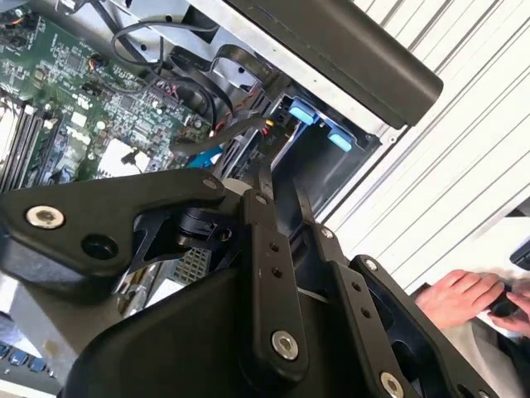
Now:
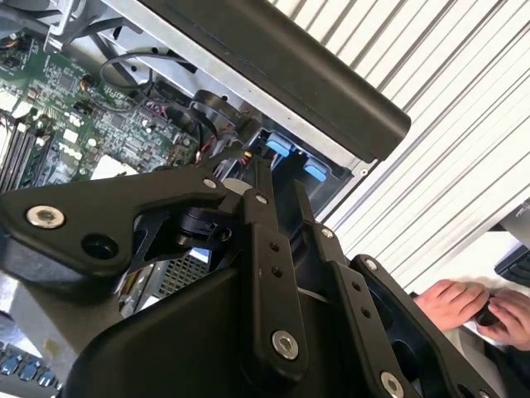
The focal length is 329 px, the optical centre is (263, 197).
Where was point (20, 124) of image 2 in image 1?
[27, 107]
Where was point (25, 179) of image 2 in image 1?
[32, 165]
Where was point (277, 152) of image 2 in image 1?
[300, 121]
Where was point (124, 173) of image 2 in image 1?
[134, 158]
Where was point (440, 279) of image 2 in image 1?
[453, 269]
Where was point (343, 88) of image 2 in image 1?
[373, 47]
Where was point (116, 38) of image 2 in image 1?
[128, 6]
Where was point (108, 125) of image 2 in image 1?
[118, 107]
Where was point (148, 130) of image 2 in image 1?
[159, 111]
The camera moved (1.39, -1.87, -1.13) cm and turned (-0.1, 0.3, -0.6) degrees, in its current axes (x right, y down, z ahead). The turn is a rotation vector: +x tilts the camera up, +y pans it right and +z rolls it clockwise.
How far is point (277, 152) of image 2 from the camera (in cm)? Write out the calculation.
Match in image 1: (300, 121)
Lens distortion: small
Corrected for the turn = (300, 121) rotated by (0.1, -0.3, 0.6) degrees = (299, 121)
Parallax in y = 121 - 152 = -31 px
Pixels from centre = 121 - 197 = -76 px
Depth = (focal length * move down - pixels from centre * move ahead) / parallax = (329 * (-1.87) - (-76) * (-1.13)) / (-31) = (-615.23 - 85.88) / (-31) = -701.11 / (-31) = 22.6 cm
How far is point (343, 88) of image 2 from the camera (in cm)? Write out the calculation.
Match in image 1: (373, 47)
Lens distortion: small
Corrected for the turn = (373, 47) rotated by (0.1, -0.3, 0.6) degrees = (373, 48)
Parallax in y = 48 - 88 = -40 px
Pixels from centre = 48 - 197 = -149 px
Depth = (focal length * move down - pixels from centre * move ahead) / parallax = (329 * (-1.87) - (-149) * (-1.13)) / (-40) = (-615.23 - 168.37) / (-40) = -783.6 / (-40) = 19.6 cm
